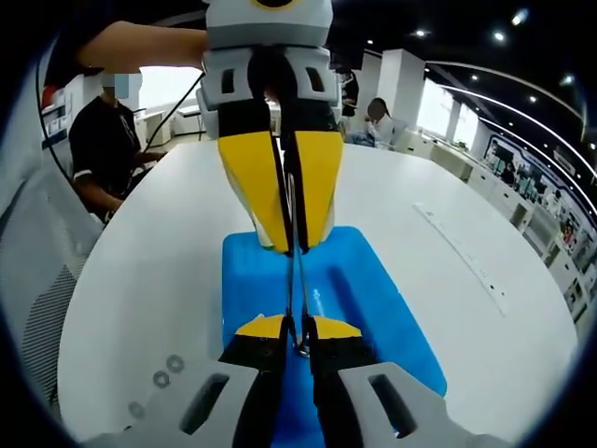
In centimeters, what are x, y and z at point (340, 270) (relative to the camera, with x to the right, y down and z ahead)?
(4.2, 4.4, 19.7)

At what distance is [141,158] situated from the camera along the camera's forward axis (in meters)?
0.710

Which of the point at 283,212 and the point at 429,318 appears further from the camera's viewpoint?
the point at 429,318

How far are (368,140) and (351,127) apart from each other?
28.5cm

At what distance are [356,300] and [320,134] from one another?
0.148 meters

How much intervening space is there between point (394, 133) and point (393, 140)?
9.8 cm

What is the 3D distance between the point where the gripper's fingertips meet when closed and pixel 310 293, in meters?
0.054

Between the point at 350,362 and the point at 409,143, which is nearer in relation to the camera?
the point at 350,362

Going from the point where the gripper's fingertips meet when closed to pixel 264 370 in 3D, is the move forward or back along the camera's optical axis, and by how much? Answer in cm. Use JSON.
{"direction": "back", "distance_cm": 6.9}

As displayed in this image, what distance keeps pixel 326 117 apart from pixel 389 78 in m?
4.514

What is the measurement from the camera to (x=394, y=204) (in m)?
0.349

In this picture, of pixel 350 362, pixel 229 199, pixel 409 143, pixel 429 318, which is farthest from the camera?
pixel 409 143

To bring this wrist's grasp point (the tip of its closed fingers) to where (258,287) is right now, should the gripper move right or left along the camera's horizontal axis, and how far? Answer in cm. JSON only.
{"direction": "left", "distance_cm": 4.3}

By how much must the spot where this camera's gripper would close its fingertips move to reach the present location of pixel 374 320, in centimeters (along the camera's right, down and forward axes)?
(5.8, 1.6, 1.8)

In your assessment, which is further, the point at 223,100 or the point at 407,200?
the point at 407,200

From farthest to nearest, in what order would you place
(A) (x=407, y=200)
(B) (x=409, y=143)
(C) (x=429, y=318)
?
1. (B) (x=409, y=143)
2. (A) (x=407, y=200)
3. (C) (x=429, y=318)

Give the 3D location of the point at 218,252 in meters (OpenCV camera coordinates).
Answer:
(-0.091, 0.028, 0.206)

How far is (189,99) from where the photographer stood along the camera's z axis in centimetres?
296.2

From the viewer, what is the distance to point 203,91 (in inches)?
2.90

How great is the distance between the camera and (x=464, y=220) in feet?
1.167

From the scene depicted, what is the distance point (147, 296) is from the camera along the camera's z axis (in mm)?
143

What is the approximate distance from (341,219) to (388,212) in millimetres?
102

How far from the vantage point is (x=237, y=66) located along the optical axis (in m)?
0.080

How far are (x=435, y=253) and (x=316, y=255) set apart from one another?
0.655 feet

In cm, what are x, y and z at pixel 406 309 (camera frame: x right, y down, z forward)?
(7.4, 5.7, 11.5)

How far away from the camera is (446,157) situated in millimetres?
2188

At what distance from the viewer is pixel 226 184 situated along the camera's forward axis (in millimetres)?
333
